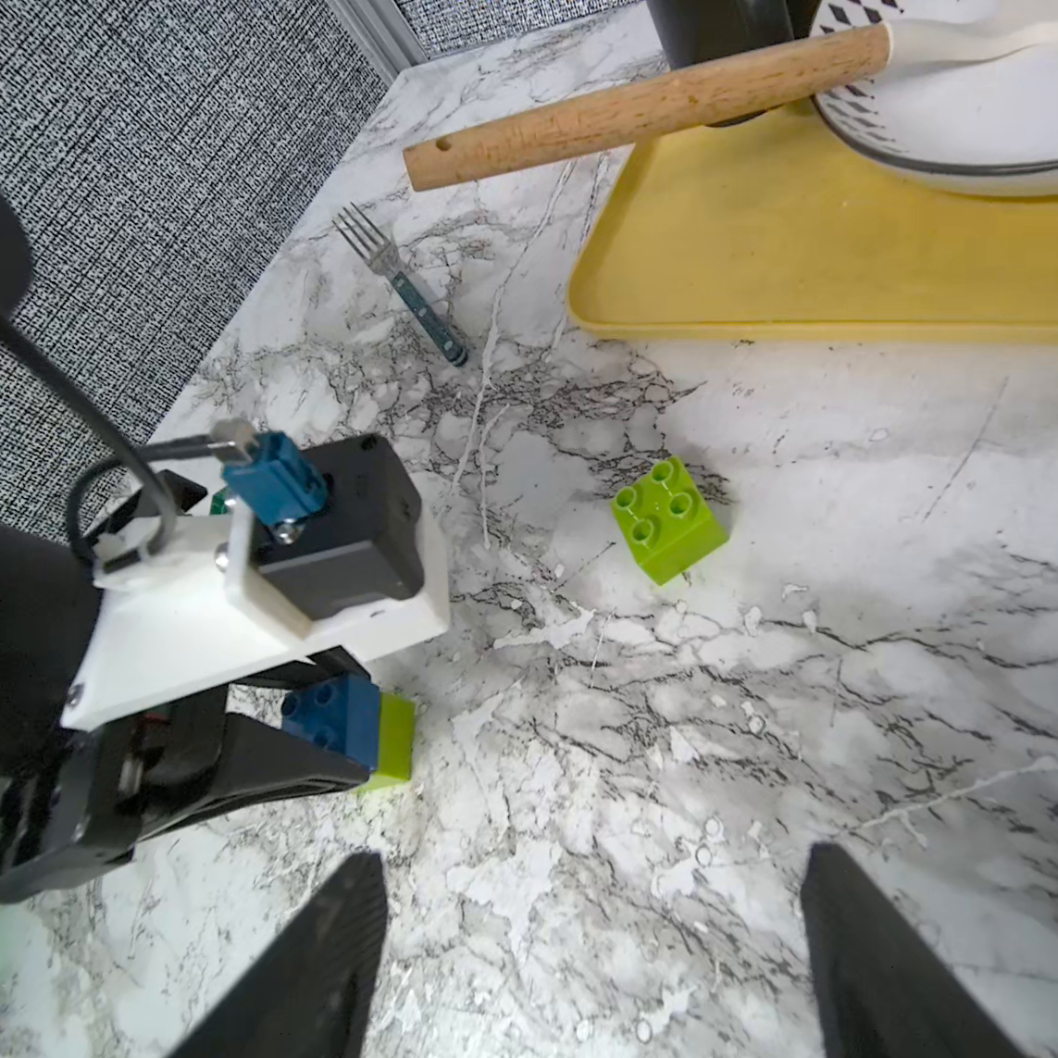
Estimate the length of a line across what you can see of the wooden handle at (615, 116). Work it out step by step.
Physical span ≈ 18.7 cm
Edge pixels: (406, 169), (889, 47)
Span in the image = √((889 - 406)² + (169 - 47)²) = 498 px
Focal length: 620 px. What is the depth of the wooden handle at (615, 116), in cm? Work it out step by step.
Distance from the camera = focal length · physical span / span in the image = 620 · 18.7 / 498 = 23.3 cm
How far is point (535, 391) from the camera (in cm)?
32.9
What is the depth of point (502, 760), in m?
0.245
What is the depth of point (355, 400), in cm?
41.9
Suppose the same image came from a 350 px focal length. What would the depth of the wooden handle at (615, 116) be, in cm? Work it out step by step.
Distance from the camera = focal length · physical span / span in the image = 350 · 18.7 / 498 = 13.1 cm
